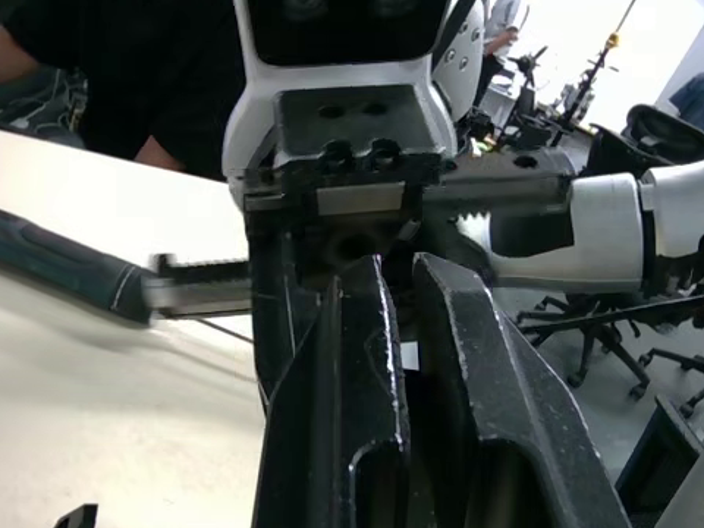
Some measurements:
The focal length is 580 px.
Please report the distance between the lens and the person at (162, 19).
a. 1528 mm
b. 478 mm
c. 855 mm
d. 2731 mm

c

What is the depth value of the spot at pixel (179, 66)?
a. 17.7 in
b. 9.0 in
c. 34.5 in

c

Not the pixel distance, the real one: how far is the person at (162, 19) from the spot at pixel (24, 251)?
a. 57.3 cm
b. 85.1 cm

a

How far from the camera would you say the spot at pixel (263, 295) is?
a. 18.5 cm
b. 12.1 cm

b

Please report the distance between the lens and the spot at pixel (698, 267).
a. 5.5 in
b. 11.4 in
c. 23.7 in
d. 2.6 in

b

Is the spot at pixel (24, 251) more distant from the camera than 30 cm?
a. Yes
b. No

a

